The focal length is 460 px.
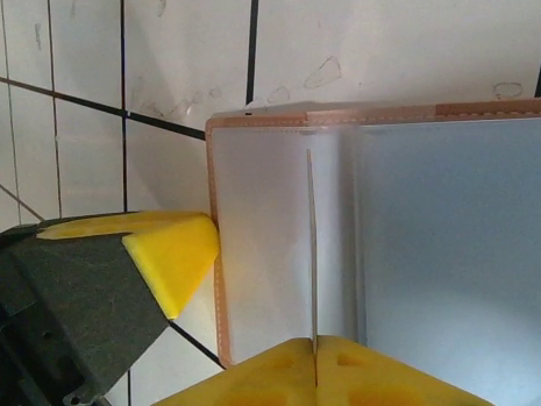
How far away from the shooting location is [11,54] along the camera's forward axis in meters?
0.366

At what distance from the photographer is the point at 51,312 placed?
0.513ft

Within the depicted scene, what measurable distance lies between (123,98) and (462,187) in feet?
0.615

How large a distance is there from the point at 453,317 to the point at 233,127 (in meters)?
0.100

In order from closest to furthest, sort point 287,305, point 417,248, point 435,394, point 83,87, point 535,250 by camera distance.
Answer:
point 435,394 < point 535,250 < point 417,248 < point 287,305 < point 83,87

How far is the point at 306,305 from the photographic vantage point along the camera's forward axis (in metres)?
0.146

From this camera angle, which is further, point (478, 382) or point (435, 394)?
point (478, 382)

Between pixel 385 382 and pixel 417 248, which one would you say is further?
pixel 417 248

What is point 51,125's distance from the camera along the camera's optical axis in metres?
0.323

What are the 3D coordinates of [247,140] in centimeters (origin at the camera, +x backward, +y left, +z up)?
(-16.2, 0.8, 2.2)

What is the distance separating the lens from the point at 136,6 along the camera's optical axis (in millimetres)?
217

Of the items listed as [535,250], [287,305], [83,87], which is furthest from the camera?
[83,87]

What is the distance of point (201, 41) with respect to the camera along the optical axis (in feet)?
0.605

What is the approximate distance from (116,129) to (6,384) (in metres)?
0.139

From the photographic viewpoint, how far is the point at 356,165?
126mm

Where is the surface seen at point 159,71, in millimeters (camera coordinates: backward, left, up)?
(-211, 50, 60)

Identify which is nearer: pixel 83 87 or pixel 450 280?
pixel 450 280

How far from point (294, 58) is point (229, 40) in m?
0.035

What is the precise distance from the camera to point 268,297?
0.536 ft

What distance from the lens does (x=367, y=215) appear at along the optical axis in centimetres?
12.4

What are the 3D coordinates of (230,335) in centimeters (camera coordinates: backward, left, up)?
(-18.8, 1.6, -5.4)

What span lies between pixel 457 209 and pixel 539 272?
0.072 feet

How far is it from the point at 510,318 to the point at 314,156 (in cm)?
6.7
